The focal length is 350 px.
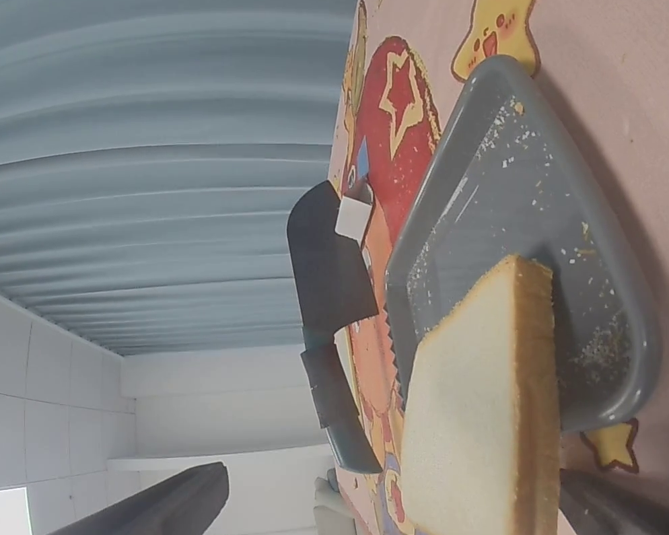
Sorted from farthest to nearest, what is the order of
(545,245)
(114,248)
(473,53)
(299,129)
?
(114,248) → (299,129) → (473,53) → (545,245)

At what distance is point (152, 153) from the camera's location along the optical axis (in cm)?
107.5

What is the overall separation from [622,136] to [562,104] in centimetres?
2.3

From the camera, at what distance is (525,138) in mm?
88

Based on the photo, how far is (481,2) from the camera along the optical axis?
0.358 feet

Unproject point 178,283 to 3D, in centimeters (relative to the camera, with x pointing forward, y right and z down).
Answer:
(208.9, -94.9, 8.6)

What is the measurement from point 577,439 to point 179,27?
1.009 m

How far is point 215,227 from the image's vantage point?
1538mm

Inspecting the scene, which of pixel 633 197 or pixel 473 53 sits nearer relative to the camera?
pixel 633 197

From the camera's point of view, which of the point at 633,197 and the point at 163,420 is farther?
the point at 163,420

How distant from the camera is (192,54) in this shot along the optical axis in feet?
2.773

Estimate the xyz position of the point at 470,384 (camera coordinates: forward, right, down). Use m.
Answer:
(0.090, 0.038, 0.033)

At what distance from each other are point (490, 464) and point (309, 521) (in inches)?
180.35

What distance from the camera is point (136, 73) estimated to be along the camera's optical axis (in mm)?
846

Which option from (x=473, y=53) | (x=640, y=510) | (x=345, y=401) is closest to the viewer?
(x=640, y=510)

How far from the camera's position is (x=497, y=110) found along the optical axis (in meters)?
0.098

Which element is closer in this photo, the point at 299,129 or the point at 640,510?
the point at 640,510

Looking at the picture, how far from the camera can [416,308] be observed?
188 millimetres

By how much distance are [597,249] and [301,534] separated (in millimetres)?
4688

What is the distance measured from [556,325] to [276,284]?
7.133ft

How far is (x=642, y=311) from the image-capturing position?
0.167 ft

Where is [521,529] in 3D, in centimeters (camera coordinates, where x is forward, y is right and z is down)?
(5.5, 3.8, 5.6)

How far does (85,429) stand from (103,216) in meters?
2.633
